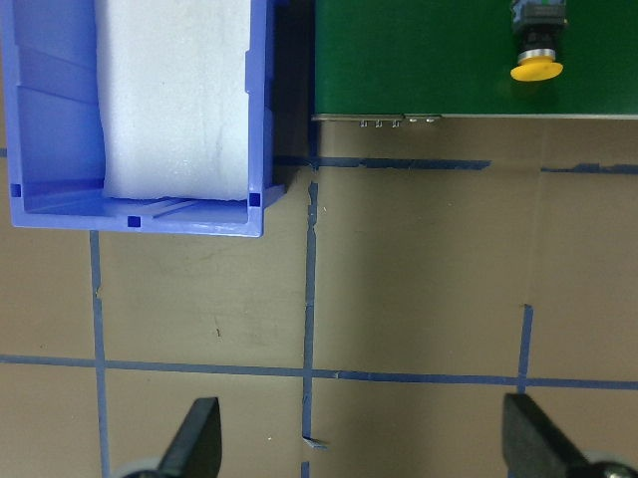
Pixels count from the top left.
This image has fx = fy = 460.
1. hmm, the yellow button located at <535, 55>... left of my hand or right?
Right for the yellow button located at <535, 55>.
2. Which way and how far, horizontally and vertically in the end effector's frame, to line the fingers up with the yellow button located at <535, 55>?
Shift 0.156 metres to the right and 0.181 metres up.
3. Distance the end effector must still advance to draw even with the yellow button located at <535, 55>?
About 0.231 metres along the axis.
